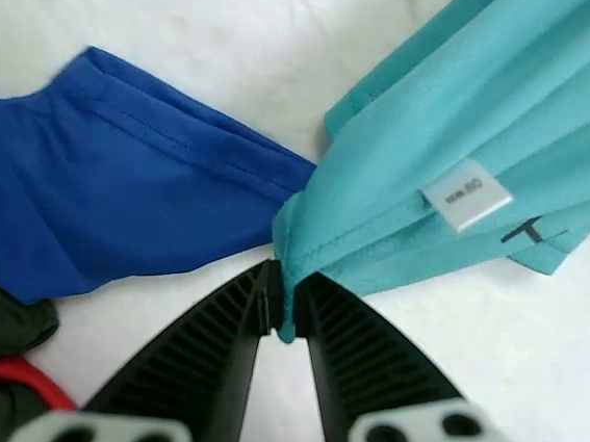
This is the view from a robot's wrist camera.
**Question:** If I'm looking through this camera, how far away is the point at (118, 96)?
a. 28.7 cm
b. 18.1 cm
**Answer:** b.

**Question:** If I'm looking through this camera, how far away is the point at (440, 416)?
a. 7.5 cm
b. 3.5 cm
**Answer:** a.

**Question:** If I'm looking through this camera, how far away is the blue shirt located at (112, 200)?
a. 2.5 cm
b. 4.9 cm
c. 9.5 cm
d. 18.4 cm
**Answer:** d.

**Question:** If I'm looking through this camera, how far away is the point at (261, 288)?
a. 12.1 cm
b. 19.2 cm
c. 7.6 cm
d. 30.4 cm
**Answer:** a.

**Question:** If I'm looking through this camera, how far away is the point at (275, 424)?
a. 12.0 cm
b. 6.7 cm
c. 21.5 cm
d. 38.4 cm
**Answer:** c.

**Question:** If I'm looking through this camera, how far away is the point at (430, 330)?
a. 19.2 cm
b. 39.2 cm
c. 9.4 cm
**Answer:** a.

